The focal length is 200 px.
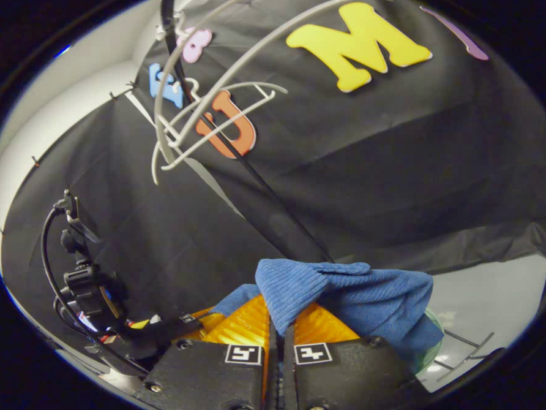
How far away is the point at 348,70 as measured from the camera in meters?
0.385

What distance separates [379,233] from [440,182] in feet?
1.089

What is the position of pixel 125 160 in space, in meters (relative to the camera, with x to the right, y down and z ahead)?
(-0.791, -0.278, 0.813)

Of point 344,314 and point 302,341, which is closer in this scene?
point 302,341

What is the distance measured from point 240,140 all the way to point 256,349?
71.0 centimetres

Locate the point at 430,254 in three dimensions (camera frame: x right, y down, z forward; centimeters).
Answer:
(66.6, 22.8, 61.2)

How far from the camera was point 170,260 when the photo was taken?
1.003 meters

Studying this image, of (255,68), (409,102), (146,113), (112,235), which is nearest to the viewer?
(409,102)

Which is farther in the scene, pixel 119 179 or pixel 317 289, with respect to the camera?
pixel 119 179

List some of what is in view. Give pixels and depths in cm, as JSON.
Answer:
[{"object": "blue garment", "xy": [350, 288], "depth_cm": 12.5}]

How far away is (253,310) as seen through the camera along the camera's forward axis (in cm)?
10.4

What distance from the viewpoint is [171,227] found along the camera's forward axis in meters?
0.959

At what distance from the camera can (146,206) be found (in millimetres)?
921

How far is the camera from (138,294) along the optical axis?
831mm

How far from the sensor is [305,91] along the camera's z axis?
0.491 metres

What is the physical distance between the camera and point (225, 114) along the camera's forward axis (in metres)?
0.653

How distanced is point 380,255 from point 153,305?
4.127 ft

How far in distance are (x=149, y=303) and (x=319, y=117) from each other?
4.333 feet
